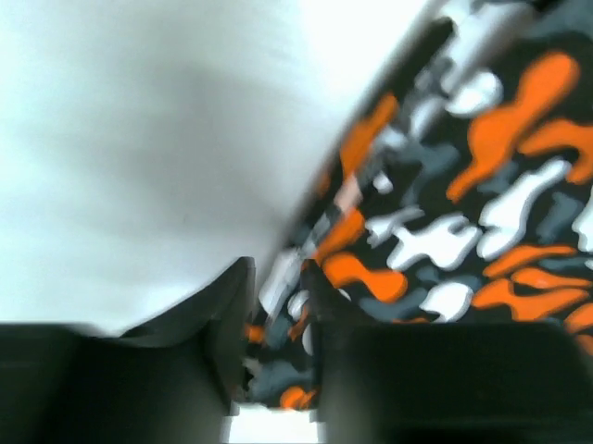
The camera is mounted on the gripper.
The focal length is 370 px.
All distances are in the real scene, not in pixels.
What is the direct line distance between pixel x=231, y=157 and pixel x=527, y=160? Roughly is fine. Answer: 12 centimeters
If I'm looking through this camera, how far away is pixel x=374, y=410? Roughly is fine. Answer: 4 centimeters
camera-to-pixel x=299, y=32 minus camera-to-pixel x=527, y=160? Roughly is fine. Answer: -4 centimeters
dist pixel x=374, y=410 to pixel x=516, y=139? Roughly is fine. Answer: 15 centimeters
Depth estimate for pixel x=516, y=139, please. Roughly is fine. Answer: 14 centimeters
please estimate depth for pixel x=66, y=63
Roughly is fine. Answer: 11 centimeters
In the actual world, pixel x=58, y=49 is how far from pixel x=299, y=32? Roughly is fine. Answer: 7 centimeters
